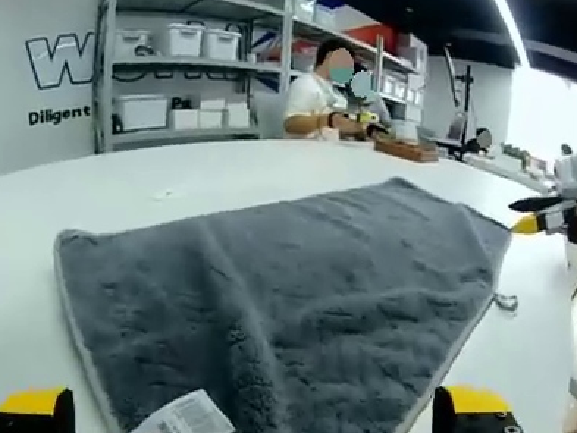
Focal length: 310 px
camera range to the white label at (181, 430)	120 mm
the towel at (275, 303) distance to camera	235 mm
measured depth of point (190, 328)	192 mm
